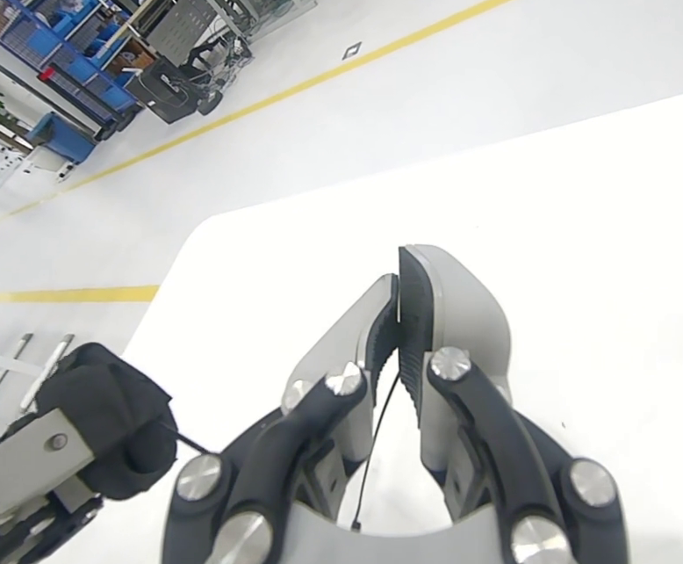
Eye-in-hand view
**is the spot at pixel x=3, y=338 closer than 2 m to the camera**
No

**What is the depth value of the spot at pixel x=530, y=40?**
1.42 m

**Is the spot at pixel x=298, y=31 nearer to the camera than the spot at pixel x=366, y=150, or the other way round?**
The spot at pixel x=366, y=150

